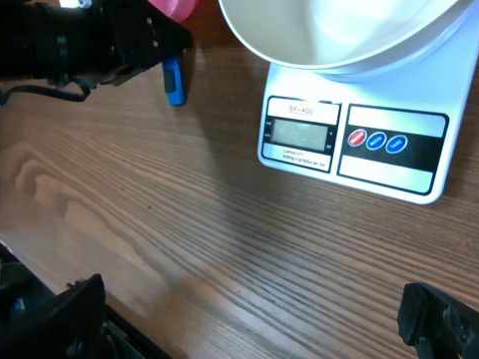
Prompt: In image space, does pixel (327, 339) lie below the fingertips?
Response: yes

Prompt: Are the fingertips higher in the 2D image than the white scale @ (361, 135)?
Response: no

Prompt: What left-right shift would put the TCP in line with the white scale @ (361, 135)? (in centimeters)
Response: right: 7.6 cm

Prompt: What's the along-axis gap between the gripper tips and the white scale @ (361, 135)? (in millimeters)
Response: approximately 160 mm

